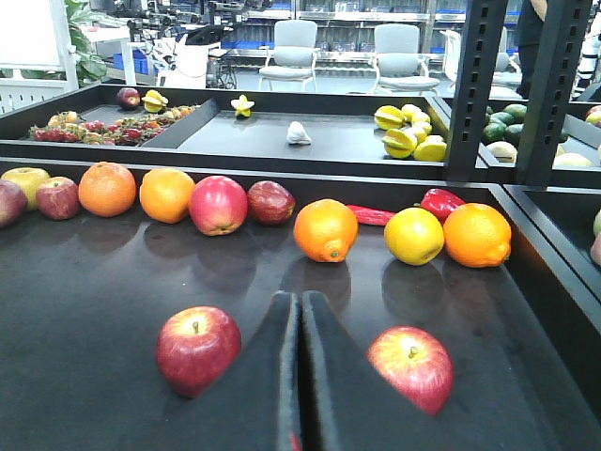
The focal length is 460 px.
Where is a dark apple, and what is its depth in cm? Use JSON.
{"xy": [199, 343], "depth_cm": 42.1}
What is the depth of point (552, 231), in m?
0.65
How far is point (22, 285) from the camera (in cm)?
62.5
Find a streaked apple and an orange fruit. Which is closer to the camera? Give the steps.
Streaked apple: at (406, 354), depth ≈ 40.8 cm
Orange fruit: at (326, 225), depth ≈ 65.1 cm
Comparison: 40.8 < 65.1
Answer: streaked apple
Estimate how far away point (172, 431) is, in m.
0.06
